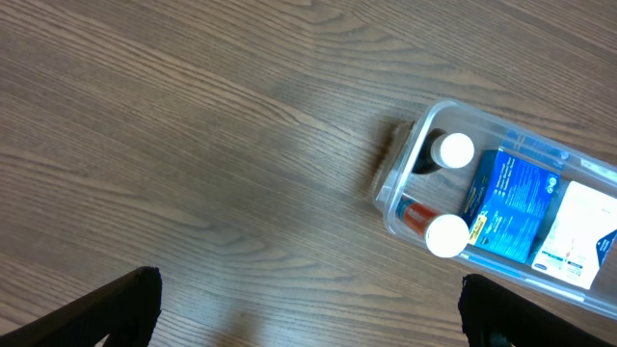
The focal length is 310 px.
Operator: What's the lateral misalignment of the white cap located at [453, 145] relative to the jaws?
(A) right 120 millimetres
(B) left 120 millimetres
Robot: A
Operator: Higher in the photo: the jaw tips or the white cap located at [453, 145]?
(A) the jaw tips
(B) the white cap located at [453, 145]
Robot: B
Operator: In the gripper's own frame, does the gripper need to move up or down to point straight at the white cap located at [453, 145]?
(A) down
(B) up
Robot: A
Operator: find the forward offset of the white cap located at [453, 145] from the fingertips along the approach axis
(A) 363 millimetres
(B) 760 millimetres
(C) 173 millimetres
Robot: C
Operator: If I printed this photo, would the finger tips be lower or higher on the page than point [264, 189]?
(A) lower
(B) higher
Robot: A
